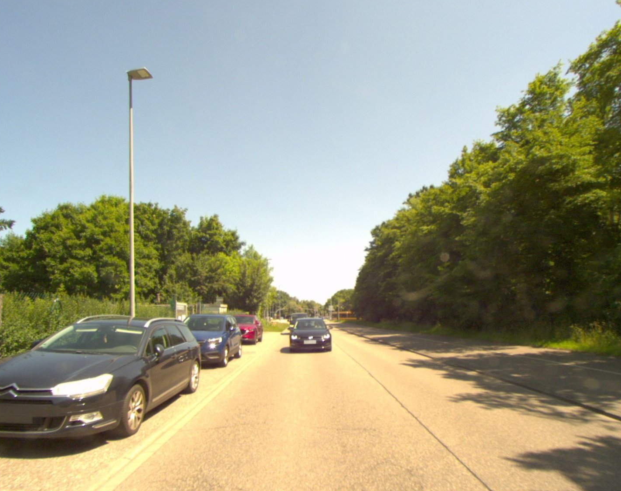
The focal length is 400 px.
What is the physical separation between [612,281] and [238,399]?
618 inches

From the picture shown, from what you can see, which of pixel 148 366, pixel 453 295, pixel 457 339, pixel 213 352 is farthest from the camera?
pixel 453 295

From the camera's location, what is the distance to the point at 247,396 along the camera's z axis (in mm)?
7834

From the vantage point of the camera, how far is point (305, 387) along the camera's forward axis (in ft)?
27.4

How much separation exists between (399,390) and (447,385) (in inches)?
58.4

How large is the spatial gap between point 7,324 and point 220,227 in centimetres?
4319

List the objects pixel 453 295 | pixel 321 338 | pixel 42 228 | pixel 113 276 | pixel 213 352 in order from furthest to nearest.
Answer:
pixel 42 228, pixel 113 276, pixel 453 295, pixel 321 338, pixel 213 352

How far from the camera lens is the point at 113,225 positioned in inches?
1483

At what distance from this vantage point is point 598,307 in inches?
646

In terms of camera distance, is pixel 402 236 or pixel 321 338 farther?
pixel 402 236

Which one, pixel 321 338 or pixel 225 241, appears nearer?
pixel 321 338

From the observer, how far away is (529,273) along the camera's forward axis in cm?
2394

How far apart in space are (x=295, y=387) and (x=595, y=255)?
56.7 feet

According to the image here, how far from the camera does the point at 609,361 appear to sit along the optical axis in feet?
36.3

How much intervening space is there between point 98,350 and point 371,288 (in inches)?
2563

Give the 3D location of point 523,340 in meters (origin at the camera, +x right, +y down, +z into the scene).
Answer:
(9.75, 4.35, 17.71)

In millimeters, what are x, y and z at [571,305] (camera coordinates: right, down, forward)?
(12186, 2825, 18370)

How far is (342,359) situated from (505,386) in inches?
240

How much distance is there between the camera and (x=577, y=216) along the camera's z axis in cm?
1830

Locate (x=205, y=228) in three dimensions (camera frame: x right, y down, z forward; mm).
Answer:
(-12936, -1836, 49523)

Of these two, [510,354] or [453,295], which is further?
[453,295]

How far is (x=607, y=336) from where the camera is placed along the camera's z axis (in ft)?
46.2

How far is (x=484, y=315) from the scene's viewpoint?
27.0 metres
